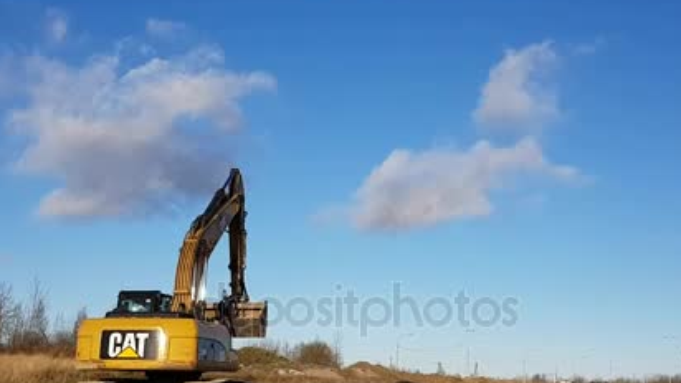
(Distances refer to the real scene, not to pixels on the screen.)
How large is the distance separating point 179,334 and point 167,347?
0.42 metres

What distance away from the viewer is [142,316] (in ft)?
71.1

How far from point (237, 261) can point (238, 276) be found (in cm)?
46

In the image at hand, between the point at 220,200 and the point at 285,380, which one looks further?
the point at 285,380

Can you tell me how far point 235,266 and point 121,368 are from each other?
6.21 m

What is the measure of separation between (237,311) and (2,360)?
25.8 m

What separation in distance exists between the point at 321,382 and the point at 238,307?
52.8 metres

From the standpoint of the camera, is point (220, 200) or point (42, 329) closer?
point (220, 200)

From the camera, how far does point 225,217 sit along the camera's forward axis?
82.5 feet

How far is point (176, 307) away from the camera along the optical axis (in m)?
22.7

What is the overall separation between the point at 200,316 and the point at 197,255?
65.3 inches

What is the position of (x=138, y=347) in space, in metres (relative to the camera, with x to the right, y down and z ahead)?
(-4.95, 3.83, 20.91)

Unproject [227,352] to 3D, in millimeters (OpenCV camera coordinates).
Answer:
(-3121, 4452, 23521)

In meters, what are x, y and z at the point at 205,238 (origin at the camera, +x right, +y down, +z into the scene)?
(-3.70, 1.30, 23.51)

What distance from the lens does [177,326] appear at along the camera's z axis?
2081 centimetres

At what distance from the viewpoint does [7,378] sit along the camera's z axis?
40.2 meters

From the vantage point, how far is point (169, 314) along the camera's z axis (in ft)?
71.2

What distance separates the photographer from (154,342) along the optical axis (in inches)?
819

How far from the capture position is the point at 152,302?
22.2 m

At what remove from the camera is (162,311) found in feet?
73.1
